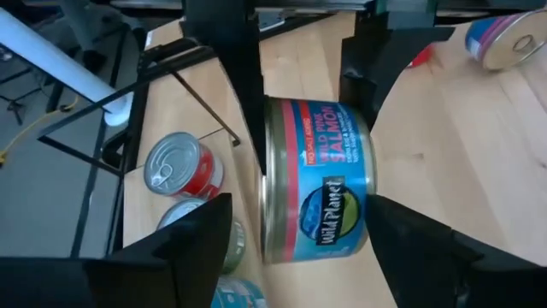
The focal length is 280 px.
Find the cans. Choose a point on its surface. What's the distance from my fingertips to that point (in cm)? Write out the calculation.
Where the fingertips would meet: pixel (301, 204), depth ≈ 11.0 cm
Cans: pixel (175, 167), depth ≈ 34.4 cm
Ahead = object depth − fingertip depth = 34.4 − 11.0 = 23.4 cm
Right of the fingertips ≈ -13.5 cm
Down from the fingertips ≈ -0.5 cm
Total distance = √(ahead² + right² + down²) = √(23.4² + (-13.5)² + (-0.5)²) = 27.0 cm
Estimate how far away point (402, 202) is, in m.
0.337
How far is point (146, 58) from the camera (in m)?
0.616
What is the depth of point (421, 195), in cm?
33.3
